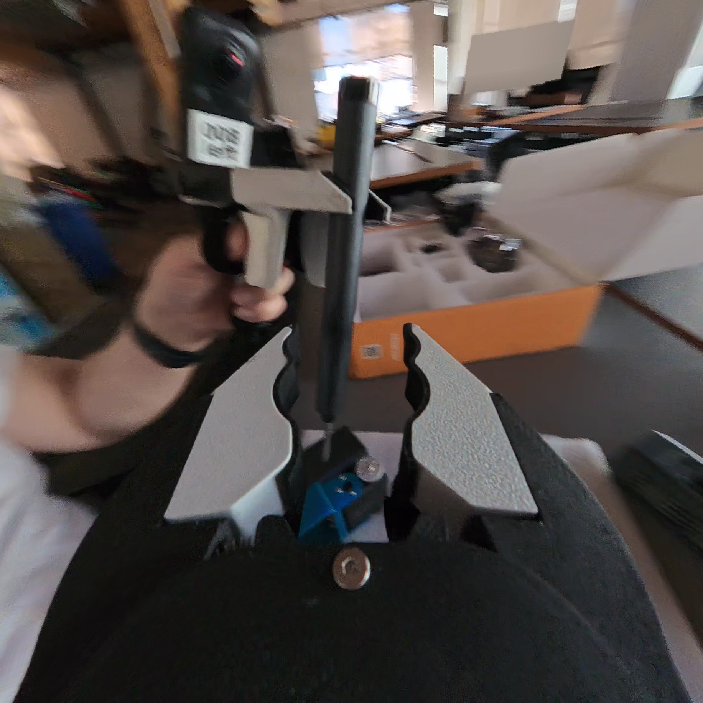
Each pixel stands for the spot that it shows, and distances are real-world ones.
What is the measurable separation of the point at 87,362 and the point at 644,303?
71.1cm

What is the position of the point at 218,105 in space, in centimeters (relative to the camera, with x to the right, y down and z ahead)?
(-8.7, -16.1, 20.5)

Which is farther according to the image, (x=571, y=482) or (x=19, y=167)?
(x=19, y=167)

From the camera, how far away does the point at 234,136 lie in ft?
0.73

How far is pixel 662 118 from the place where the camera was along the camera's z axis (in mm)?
1281

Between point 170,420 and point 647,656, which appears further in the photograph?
point 170,420

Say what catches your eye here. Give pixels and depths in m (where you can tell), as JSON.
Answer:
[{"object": "screwdriver", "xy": [343, 264], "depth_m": 0.143}, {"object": "white foam insert", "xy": [466, 293]}, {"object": "silver disc", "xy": [369, 469], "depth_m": 0.233}]

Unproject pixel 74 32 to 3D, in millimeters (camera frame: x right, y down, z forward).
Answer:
(-3931, -4529, 4477)

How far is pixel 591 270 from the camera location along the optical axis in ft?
1.16

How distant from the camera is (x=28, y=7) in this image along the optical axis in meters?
3.56

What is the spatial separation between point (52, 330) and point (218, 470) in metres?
3.24

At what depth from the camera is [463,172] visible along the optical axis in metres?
1.31

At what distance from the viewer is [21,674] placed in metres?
0.20

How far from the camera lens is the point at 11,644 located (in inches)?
8.01

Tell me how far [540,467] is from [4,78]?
8225mm

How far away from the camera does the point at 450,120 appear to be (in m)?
3.26

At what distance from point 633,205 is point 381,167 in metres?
1.20
